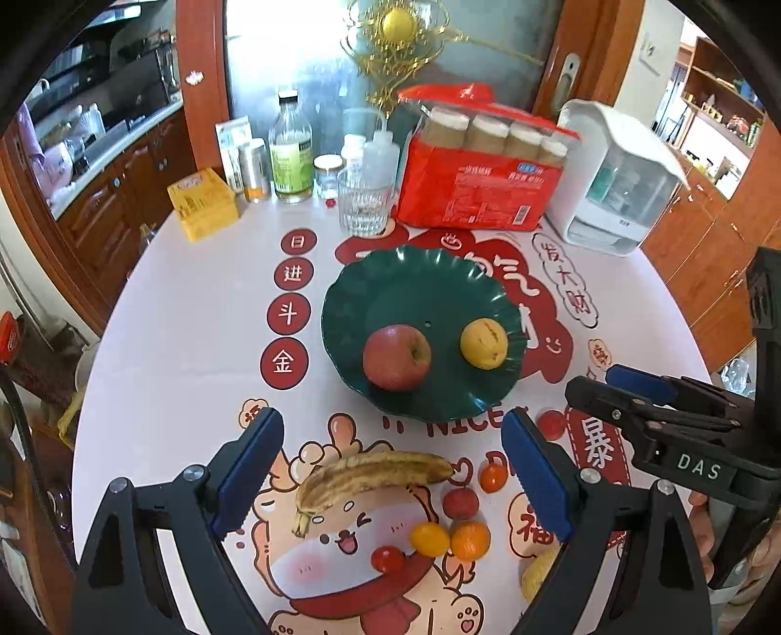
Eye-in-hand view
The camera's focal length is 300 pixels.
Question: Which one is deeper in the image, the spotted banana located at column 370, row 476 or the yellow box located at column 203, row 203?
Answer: The yellow box.

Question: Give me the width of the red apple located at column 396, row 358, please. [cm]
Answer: 6.5 centimeters.

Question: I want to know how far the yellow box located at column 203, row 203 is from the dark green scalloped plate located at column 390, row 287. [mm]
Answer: 347 millimeters.

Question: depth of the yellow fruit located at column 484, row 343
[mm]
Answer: 297 millimeters.

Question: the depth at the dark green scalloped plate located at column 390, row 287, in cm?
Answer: 37.9 centimeters.

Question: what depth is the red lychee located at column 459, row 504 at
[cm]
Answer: 22.8 centimeters.

